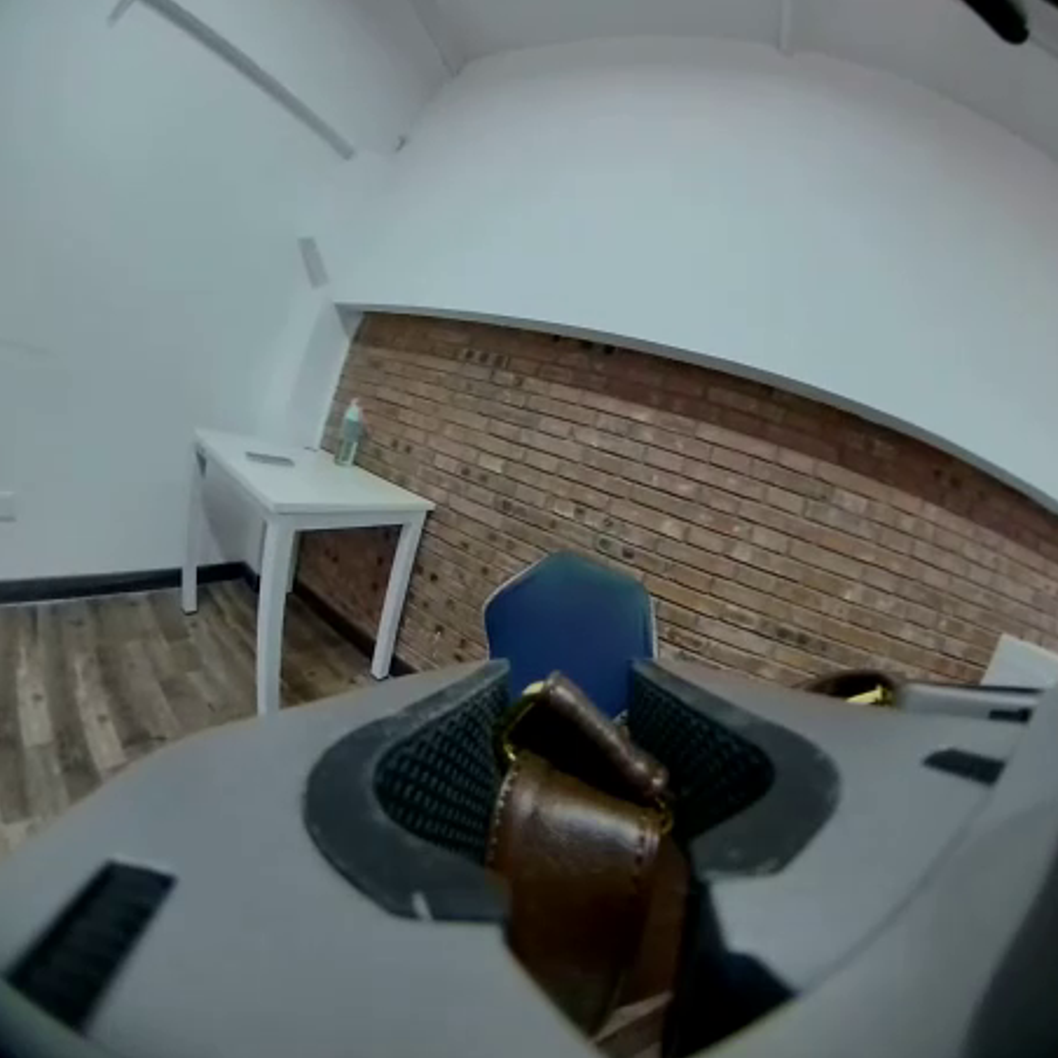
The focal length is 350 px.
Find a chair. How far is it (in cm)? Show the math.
Pixel: (569, 612)
Edges: (486, 609), (657, 650)
Span in pixels = sqrt((657 - 486)^2 + (650 - 609)^2) = 176 px
Actual span ≈ 43.3 cm
Depth = focal length * actual span / span in pixels = 350 * 43.3 / 176 = 86.1 cm
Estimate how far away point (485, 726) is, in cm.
9.1
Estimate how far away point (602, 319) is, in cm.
93.2
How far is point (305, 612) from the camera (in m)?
1.376
